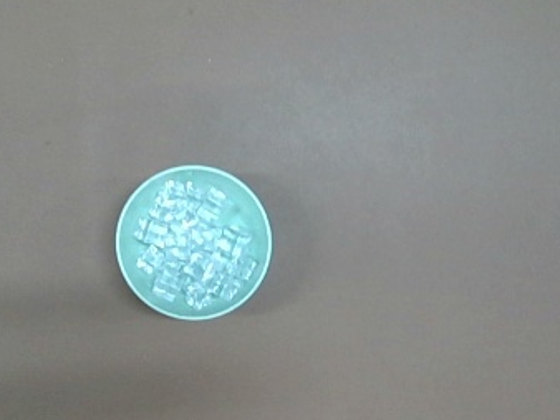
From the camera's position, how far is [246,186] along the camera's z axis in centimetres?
60.8

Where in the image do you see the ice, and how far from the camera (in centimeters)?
[193, 245], 58.2 centimeters

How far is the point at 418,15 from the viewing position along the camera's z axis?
2.012ft

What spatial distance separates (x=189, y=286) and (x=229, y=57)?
21.4 cm

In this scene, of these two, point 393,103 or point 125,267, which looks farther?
point 393,103

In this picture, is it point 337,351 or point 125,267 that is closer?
point 125,267

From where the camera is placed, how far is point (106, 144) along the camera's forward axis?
0.60 metres

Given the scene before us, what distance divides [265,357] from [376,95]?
0.889ft

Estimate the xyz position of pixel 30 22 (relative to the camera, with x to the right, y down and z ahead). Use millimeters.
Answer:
(-224, -168, 588)

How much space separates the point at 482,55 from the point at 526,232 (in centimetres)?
17.4

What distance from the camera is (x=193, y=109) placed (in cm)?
60.1

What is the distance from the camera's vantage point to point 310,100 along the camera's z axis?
0.61 m

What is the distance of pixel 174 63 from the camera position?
0.60 m

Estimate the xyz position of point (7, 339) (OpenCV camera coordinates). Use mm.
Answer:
(-259, 123, 594)

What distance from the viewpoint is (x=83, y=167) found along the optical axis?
59.6cm

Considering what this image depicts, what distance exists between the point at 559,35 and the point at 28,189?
20.32 inches

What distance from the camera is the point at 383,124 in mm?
614
